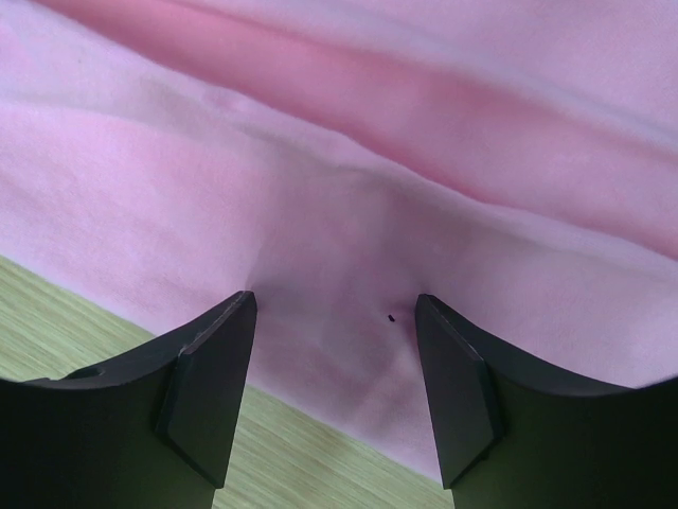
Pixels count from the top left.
> Is the surface at (73, 85) nearer to the camera than the surface at (101, 478), or the other way round? Answer in a sentence.
Weighing the surface at (101, 478) against the surface at (73, 85) for camera distance, the nearer is the surface at (101, 478).
> Report the depth value at the pink fabric at pixel (340, 244). No need to be exact. Answer in a sentence.
Judging by eye, the pink fabric at pixel (340, 244) is 146 millimetres from the camera.
> What's the depth of the surface at (452, 119) in this frame? No need to be exact. Answer in a sentence.
The surface at (452, 119) lies at roughly 140 millimetres from the camera.
